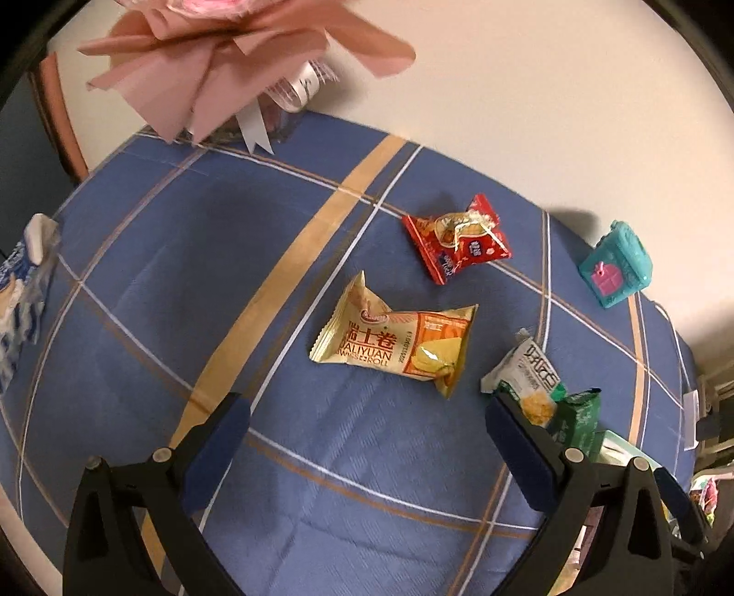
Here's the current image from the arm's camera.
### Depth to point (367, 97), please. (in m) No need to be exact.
0.29 m, roughly.

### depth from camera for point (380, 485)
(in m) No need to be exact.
Around 0.16 m.

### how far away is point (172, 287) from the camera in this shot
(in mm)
Looks like 194 mm.

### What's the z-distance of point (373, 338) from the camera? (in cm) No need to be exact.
Close to 17 cm.

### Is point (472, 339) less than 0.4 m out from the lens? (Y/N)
Y

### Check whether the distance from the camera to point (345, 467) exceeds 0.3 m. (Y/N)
N

